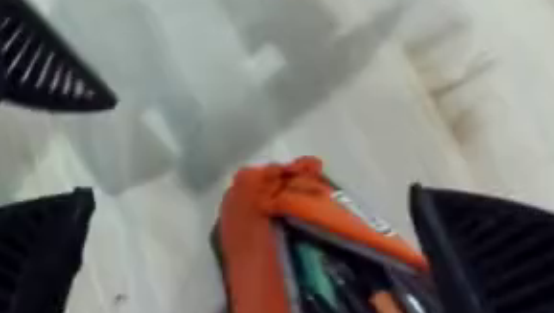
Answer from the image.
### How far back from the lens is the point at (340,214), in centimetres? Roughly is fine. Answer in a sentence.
The point at (340,214) is at a depth of 33 cm.

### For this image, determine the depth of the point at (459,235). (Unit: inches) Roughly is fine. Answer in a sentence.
The estimated depth of the point at (459,235) from the camera is 6 in.

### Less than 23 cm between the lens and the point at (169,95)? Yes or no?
No

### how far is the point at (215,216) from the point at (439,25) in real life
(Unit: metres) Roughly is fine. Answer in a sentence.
The distance of the point at (439,25) from the point at (215,216) is about 0.18 m.

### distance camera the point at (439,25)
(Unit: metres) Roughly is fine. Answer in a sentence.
Seen from the camera, the point at (439,25) lies at a depth of 0.45 m.

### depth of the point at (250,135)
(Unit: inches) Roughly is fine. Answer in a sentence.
The point at (250,135) appears at a camera distance of 17 in.

